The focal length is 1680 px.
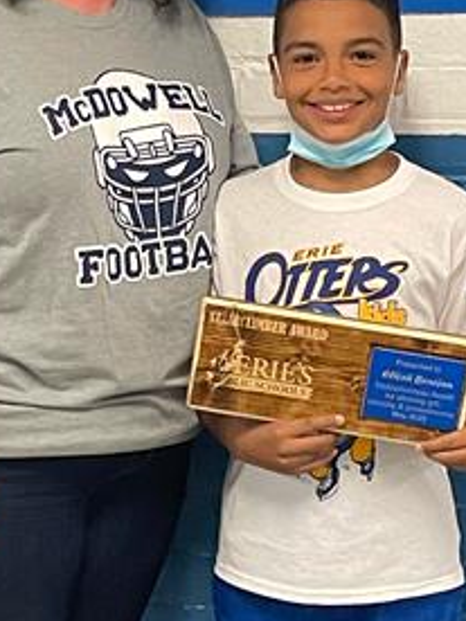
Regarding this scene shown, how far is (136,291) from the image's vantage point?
213cm

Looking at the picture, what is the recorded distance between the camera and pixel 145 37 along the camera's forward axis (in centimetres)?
217

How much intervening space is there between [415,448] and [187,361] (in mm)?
315

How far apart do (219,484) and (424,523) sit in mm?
422

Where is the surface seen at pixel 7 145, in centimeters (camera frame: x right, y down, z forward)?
(-28, -20, 205)

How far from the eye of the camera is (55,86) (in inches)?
81.8

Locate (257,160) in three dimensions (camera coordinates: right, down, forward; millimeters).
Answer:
(34, -209, 2348)

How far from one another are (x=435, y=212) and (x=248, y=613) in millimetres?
577

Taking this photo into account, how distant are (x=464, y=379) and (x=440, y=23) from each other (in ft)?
2.01

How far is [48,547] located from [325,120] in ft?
2.11

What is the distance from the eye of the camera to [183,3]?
7.40ft

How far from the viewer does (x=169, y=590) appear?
8.39 feet

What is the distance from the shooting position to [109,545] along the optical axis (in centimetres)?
223

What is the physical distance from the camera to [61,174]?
2.06 metres

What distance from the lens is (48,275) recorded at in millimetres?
2086

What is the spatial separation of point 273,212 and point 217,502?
0.56m

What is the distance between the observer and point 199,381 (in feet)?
6.83

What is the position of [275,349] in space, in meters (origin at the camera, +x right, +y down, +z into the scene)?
(0.05, 0.05, 2.06)
